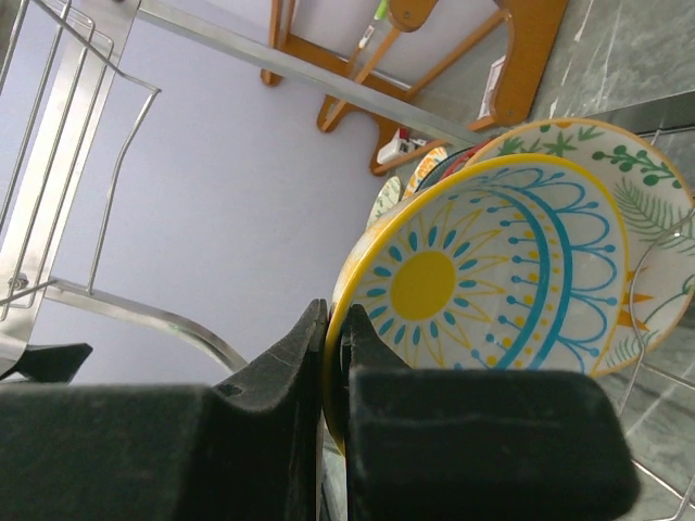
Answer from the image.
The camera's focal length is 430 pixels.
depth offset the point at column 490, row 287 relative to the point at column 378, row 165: -28 inches
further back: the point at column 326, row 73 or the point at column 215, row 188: The point at column 215, row 188
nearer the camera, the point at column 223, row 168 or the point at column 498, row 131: The point at column 498, row 131
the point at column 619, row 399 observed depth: 10 inches
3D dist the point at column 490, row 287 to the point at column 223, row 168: 30 inches
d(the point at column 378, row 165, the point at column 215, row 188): 13 inches
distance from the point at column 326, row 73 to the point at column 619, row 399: 11 inches
